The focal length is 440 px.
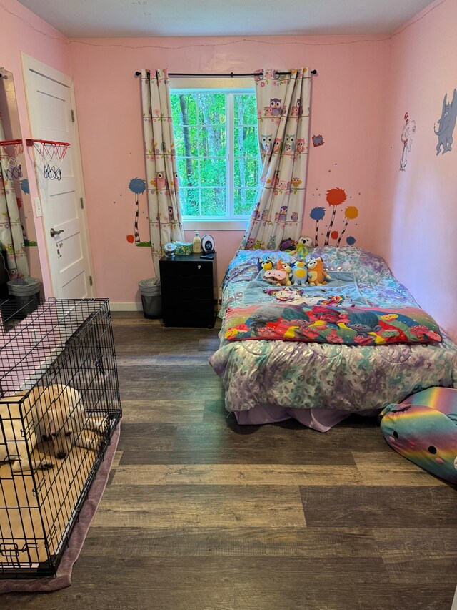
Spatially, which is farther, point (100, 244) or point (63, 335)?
point (100, 244)

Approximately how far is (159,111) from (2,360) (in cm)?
284

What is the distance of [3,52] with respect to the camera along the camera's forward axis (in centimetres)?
281

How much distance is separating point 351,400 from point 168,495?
1158 mm

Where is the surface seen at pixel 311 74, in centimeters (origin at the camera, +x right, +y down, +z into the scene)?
(74, -205, 393)

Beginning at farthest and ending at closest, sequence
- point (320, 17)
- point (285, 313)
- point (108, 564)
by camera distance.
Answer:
point (320, 17), point (285, 313), point (108, 564)

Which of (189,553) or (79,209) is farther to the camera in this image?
(79,209)

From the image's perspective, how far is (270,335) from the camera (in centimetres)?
263

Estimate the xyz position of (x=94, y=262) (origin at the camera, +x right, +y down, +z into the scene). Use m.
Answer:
(-1.38, -0.43, 4.52)

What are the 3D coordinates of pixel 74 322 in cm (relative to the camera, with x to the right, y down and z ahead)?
(-88, 10, 251)

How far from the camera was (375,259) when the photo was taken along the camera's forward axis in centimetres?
399

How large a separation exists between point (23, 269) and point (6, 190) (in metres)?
0.56

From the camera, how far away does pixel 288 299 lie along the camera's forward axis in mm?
3262

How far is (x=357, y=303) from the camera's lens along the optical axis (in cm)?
318

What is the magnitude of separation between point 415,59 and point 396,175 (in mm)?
860

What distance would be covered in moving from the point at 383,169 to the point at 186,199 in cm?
189

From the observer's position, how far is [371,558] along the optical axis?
1802 millimetres

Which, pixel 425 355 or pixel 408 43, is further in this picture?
pixel 408 43

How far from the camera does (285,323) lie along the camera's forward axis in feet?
8.87

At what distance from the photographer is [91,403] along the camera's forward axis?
2.76 meters

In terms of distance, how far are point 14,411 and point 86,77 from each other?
3.14 m

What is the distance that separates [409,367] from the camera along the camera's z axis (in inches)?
99.8

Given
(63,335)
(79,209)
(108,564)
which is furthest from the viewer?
(79,209)
